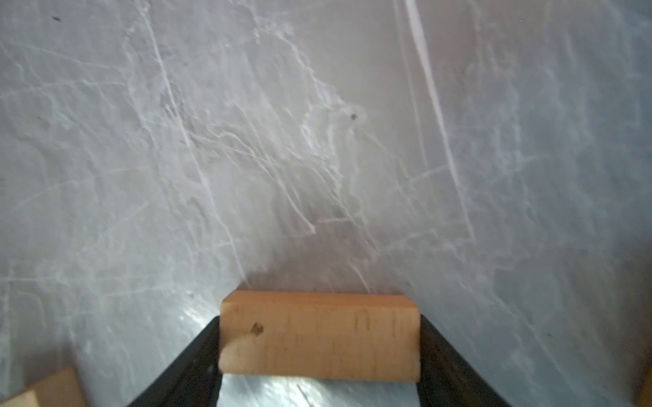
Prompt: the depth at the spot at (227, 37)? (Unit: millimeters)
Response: 108mm

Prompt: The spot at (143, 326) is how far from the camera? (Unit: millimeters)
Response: 102mm

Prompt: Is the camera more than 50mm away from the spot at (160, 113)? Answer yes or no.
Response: Yes

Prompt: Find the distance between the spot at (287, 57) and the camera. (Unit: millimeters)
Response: 106mm

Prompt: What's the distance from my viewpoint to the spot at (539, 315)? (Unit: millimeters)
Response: 97mm

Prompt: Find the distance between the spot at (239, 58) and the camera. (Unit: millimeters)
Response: 107mm

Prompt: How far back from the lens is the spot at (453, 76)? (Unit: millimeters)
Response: 104mm

